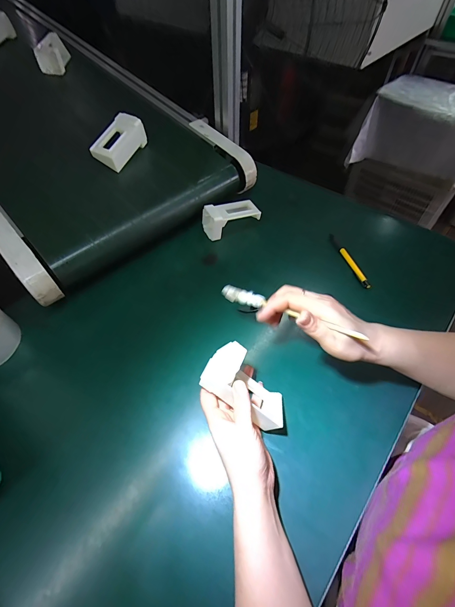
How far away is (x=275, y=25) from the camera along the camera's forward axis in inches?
27.97

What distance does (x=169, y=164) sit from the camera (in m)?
0.590

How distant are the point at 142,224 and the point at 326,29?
23.85 inches

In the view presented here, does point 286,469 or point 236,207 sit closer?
point 286,469

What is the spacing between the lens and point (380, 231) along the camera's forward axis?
2.054ft

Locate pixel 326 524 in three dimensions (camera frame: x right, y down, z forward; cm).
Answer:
(11.0, 24.7, 32.9)

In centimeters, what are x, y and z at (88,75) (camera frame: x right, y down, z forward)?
(-35.2, -57.6, 74.2)

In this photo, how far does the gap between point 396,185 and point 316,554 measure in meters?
1.783

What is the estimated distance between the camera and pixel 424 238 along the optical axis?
0.607 meters

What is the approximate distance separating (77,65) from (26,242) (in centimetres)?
59.3

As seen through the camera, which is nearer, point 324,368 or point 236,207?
point 324,368

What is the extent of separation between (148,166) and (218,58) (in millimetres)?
245

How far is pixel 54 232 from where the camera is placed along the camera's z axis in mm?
485

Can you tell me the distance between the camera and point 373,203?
69.35 inches

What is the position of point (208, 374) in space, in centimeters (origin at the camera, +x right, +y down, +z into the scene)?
(-2.4, 8.7, 36.0)

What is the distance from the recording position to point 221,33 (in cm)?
53.2

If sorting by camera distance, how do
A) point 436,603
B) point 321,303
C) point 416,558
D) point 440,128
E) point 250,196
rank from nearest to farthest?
point 436,603
point 416,558
point 321,303
point 250,196
point 440,128

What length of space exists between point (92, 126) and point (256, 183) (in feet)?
1.433

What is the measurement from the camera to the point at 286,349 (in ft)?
1.507

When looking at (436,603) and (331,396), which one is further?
(331,396)

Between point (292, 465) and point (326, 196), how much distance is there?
566 mm

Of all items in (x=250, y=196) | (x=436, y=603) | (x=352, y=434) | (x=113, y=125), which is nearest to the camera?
(x=436, y=603)

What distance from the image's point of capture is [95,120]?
2.373 ft
